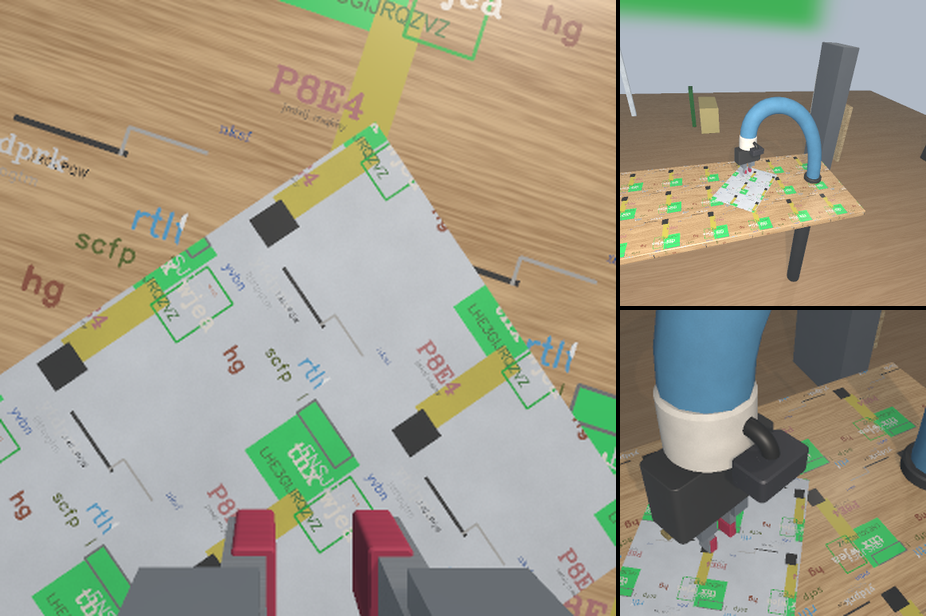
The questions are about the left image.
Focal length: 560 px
<question>Please give the three-axis offset from the jaws to the sheet of paper at (230, 409). Spell it out.</question>
<answer>two centimetres left, then one centimetre up, then eleven centimetres forward</answer>
